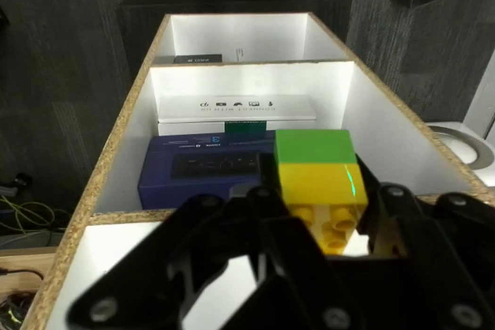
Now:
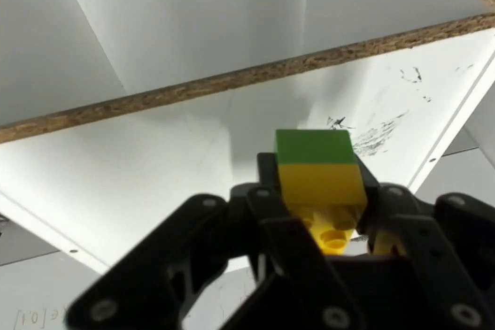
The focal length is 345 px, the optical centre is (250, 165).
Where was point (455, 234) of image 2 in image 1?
on the gripper
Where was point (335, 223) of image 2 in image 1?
moved
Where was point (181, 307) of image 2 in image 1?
on the gripper
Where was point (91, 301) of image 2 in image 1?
on the gripper
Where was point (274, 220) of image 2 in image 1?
on the gripper
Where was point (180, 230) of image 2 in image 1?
on the gripper
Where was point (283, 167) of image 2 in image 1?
moved
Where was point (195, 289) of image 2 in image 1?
on the gripper
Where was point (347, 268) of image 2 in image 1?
on the gripper
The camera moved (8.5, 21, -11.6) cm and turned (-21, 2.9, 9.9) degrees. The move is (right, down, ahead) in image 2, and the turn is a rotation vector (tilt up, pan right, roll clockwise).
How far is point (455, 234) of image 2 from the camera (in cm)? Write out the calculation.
In image 1: it moves with the camera, so can't triangulate
Estimated depth ≈ 11.6 cm
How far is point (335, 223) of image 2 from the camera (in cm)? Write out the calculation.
In image 1: it moved, so can't triangulate
Estimated depth ≈ 14.1 cm
